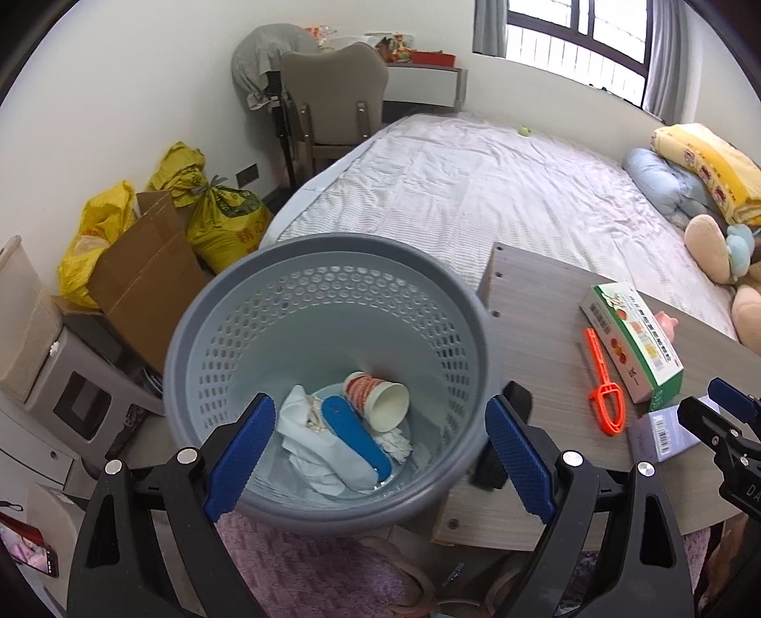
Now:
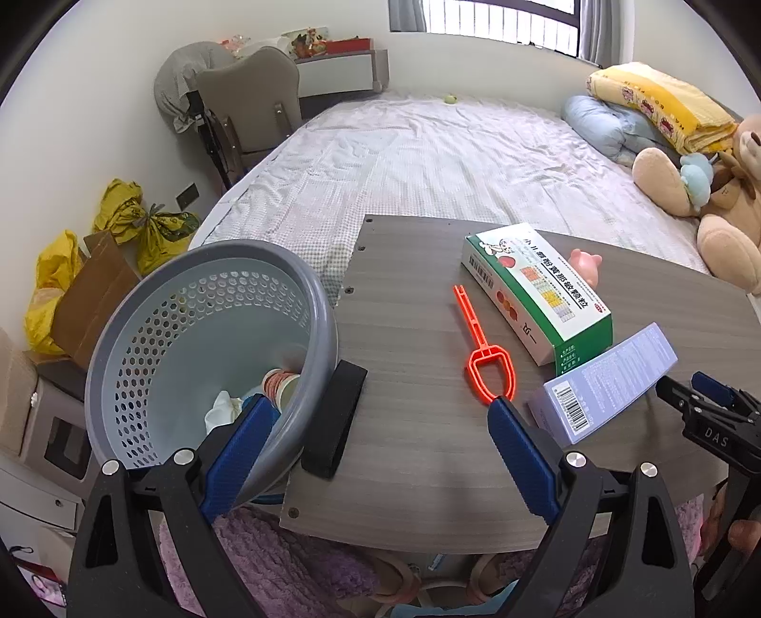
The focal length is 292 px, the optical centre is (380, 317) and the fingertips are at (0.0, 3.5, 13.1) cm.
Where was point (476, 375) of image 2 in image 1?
[602, 405]
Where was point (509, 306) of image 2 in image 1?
[620, 352]
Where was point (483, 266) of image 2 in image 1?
[604, 315]
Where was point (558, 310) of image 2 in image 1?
[654, 360]
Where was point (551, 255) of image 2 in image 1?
[647, 314]
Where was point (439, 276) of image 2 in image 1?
[566, 316]
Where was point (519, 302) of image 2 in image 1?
[630, 349]
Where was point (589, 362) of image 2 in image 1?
[671, 405]
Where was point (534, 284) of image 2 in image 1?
[639, 336]
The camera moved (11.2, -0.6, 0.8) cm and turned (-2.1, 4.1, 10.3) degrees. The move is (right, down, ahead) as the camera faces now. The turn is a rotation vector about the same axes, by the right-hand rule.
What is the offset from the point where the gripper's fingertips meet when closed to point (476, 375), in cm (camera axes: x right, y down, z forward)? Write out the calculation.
In image 1: (602, 405)
Lens distortion: too large to triangulate
Estimated depth ~ 18.7 cm
Right of the camera ~ 6.4 cm
Down from the camera ~ 3.9 cm
From the fingertips = (right, down, depth) - fingertips = (6.4, 3.9, 18.7) - (0.0, 3.5, 13.1) = (6.4, 0.4, 5.6) cm
Between the fingers? no
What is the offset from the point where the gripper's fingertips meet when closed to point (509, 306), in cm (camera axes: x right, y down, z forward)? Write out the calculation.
In image 1: (620, 352)
Lens distortion: too large to triangulate
Estimated depth ~ 21.3 cm
Right of the camera ~ 10.0 cm
Down from the camera ~ -0.9 cm
From the fingertips = (right, down, depth) - fingertips = (10.0, -0.9, 21.3) - (0.0, 3.5, 13.1) = (10.0, -4.4, 8.2) cm
Between the fingers? no
